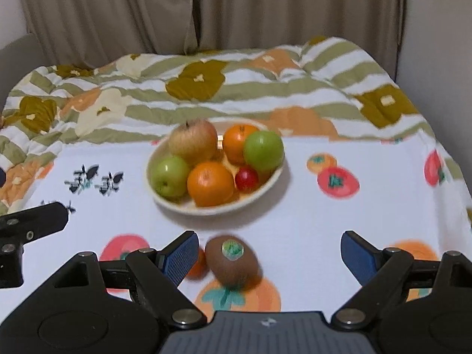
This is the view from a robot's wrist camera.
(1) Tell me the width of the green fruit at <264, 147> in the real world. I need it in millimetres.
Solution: 51mm
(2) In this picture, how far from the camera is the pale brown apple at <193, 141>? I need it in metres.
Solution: 0.372m
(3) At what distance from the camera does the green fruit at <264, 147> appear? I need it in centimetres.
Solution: 34.3cm
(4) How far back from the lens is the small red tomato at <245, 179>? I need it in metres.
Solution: 0.356m
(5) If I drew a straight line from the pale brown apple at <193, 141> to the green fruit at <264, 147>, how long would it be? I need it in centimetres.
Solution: 10.2cm
